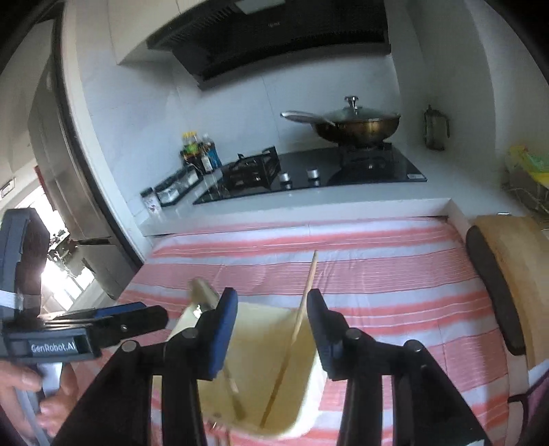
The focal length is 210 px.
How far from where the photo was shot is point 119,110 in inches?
22.79

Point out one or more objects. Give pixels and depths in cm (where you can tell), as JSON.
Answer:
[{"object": "lidded wok", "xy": [357, 127], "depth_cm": 50.5}, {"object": "container", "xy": [305, 398], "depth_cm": 12.7}, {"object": "stove", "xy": [308, 175], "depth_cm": 59.9}, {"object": "wooden chopstick", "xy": [303, 302]}, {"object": "wooden cutting board", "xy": [507, 273]}]

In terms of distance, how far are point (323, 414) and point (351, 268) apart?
260mm

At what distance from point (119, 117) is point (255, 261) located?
0.800 metres

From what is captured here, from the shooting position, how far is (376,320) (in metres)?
0.274

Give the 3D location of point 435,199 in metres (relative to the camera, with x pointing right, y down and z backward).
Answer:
(0.389, -0.088, -0.381)

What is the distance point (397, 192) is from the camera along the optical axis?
1.458 ft

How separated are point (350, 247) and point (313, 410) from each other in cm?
32.5

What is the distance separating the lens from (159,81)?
0.743 m

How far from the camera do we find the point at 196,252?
554mm

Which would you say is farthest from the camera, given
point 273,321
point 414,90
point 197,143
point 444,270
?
point 197,143

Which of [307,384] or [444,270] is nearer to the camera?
[307,384]

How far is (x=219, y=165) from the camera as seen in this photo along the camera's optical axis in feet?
3.543

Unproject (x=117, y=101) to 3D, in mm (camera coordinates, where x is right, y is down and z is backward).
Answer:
(-632, -560, -555)

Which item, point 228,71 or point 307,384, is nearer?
point 307,384

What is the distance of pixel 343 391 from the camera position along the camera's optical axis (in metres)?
0.204

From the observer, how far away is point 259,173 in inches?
29.99

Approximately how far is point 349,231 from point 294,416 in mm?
399
